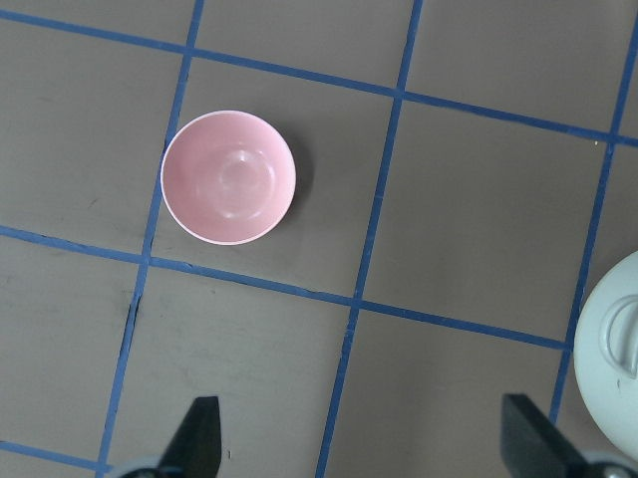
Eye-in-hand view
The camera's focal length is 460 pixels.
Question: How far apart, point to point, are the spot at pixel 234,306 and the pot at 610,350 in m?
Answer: 0.403 meters

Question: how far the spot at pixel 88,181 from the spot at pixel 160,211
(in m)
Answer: 0.089 meters

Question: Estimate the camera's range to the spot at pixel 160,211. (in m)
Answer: 0.516 meters

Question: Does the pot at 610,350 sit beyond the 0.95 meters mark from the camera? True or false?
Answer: false

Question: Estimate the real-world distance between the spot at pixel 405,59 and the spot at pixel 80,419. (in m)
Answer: 0.544 meters

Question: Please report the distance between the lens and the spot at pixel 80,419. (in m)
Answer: 0.515 meters

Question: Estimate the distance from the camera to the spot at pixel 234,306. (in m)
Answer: 0.514 meters

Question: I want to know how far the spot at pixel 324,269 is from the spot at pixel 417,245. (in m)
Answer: 0.106 meters

